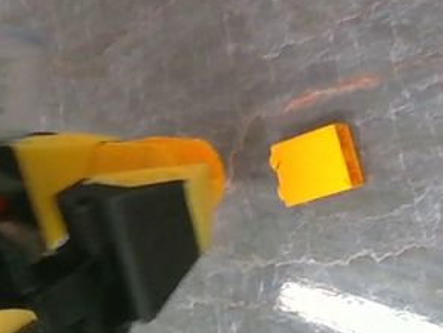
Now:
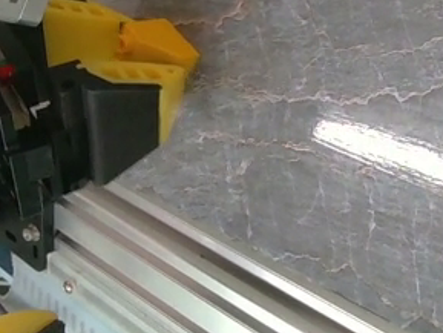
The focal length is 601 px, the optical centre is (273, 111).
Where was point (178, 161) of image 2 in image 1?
[168, 327]
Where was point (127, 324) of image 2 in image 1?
out of view
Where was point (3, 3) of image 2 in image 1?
moved
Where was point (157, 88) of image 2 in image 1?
moved
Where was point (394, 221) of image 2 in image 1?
out of view
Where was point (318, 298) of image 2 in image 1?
out of view
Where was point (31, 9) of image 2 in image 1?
moved
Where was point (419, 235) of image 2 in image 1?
out of view
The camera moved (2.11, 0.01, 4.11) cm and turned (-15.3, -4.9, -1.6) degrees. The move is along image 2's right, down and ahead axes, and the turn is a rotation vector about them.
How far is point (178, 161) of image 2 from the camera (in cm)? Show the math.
In image 1: (168, 327)
Lens distortion: small
With the camera's turn undone = (168, 327) rotated by (15.3, 4.9, 1.6) degrees = (221, 154)
Parallax in x = 221 - 178 = 43 px
Pixels from centre = 221 - 273 = -52 px
Depth = (focal length * move right - pixels from centre * move ahead) / parallax = (601 * 2.11 - (-52) * 4.11) / 43 = (1268.11 - (-213.72)) / 43 = 1481.83 / 43 = 34.5 cm
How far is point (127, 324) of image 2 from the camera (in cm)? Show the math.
In image 1: out of view, so can't triangulate
Depth by eye ≈ 41.5 cm
